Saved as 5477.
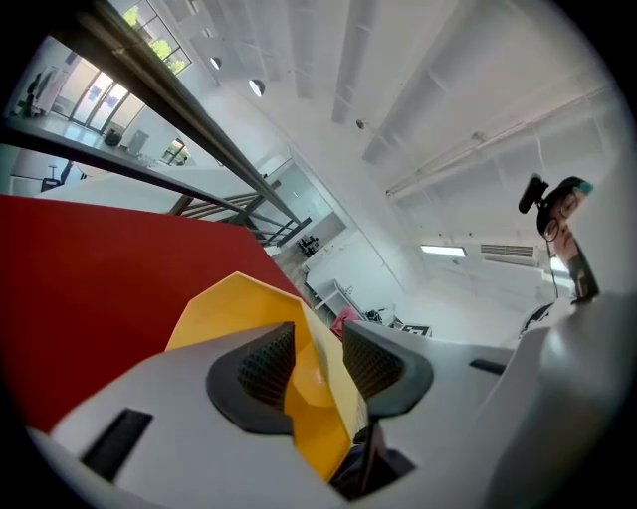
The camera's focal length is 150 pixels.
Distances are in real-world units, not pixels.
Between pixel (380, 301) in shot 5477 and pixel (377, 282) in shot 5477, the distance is sixty centimetres.
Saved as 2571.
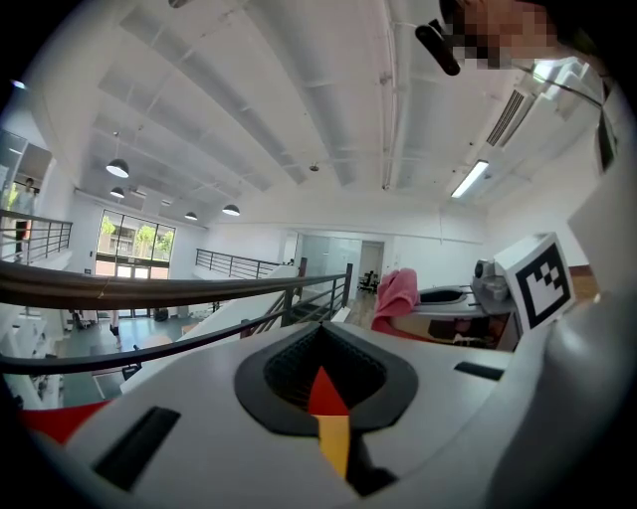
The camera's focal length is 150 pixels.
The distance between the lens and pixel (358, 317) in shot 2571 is three hundred thirty centimetres.
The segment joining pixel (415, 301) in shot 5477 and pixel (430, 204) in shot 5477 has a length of two hundred eighty-nine centimetres.
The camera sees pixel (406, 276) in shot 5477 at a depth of four hundred forty-seven centimetres.
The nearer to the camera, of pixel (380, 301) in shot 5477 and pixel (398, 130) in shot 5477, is pixel (398, 130) in shot 5477.
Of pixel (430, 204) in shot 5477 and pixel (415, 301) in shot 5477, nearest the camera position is pixel (430, 204) in shot 5477.
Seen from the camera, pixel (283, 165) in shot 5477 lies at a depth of four hundred seventy-six centimetres.
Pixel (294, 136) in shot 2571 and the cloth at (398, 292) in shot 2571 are three hundred eighty-two centimetres apart.
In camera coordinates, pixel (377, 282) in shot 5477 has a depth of four hundred twenty-six centimetres.
